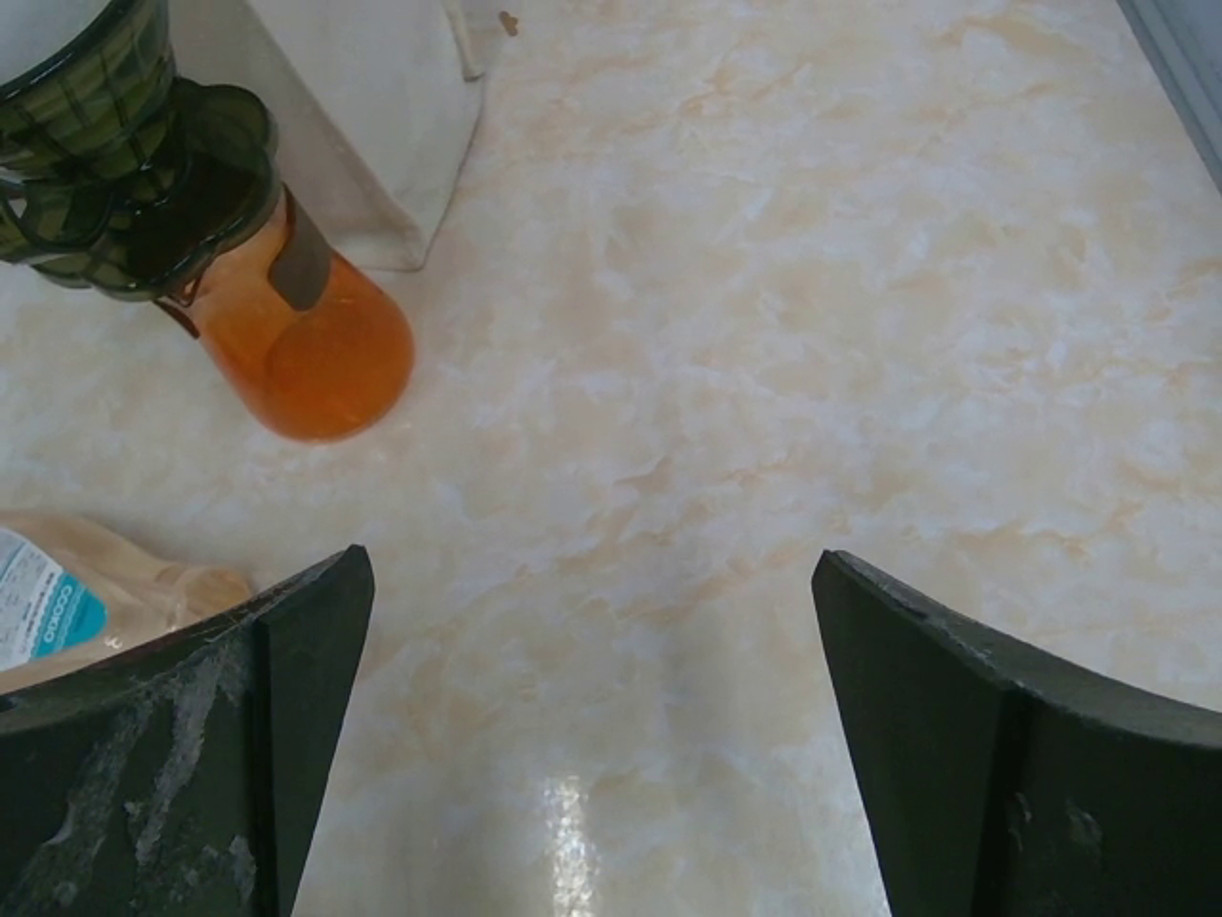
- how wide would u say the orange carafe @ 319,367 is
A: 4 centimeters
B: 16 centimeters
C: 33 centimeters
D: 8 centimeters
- D: 8 centimeters
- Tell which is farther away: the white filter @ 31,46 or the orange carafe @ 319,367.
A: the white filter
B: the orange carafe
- B: the orange carafe
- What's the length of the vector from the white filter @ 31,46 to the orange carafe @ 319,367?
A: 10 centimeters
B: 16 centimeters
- B: 16 centimeters
